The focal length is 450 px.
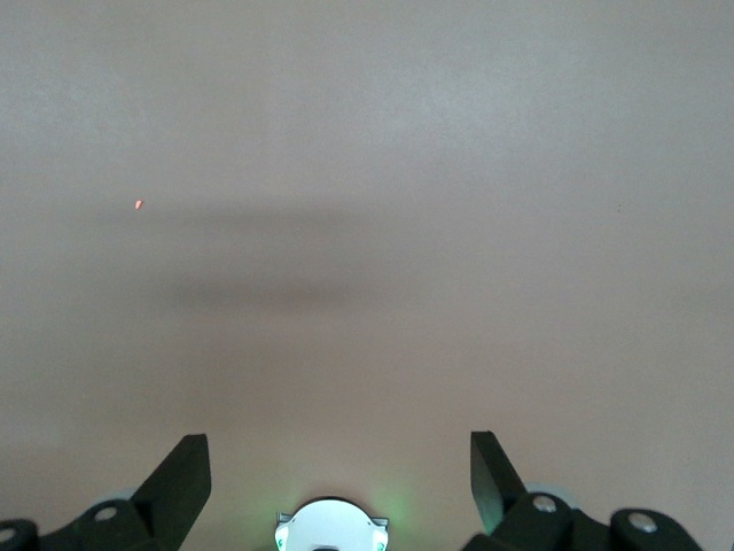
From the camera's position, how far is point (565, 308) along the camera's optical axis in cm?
62.8

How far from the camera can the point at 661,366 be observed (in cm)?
65.0

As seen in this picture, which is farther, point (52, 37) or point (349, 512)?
point (349, 512)

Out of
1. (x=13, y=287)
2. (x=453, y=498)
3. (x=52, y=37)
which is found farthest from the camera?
(x=453, y=498)

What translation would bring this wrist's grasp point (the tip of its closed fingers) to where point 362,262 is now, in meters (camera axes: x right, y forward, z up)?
(0.001, 0.452, 0.080)

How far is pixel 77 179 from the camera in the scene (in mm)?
591

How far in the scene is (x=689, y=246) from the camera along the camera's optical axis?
599 mm

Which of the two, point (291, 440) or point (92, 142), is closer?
point (92, 142)

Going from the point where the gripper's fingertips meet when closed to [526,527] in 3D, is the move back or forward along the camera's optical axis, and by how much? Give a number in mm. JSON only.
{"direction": "back", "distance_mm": 67}

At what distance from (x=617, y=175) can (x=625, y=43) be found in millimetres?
157

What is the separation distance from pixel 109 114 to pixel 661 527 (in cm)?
67.2

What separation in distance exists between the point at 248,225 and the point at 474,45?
0.37m

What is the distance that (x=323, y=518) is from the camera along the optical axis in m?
0.70

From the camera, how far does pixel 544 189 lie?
0.58 m

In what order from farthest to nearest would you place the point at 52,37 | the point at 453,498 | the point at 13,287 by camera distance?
the point at 453,498, the point at 13,287, the point at 52,37

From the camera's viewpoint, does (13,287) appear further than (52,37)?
Yes

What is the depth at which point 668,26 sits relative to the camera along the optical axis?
525 millimetres

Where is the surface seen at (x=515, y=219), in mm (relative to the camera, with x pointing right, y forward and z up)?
(195, 594, 77)

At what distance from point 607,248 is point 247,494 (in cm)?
67.3

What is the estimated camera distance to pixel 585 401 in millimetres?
668

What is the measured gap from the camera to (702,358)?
2.115 ft

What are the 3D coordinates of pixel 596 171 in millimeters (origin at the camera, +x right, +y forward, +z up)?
(296, 575, 138)

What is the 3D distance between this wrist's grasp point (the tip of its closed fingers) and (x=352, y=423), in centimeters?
55.0

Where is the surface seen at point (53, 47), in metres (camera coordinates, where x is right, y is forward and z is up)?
(-0.393, 0.547, 0.285)

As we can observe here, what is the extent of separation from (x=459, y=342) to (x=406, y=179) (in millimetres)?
246

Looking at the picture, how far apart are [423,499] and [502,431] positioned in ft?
0.58

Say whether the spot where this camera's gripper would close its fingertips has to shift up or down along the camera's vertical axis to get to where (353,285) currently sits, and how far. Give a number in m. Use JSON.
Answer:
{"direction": "up", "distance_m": 0.049}
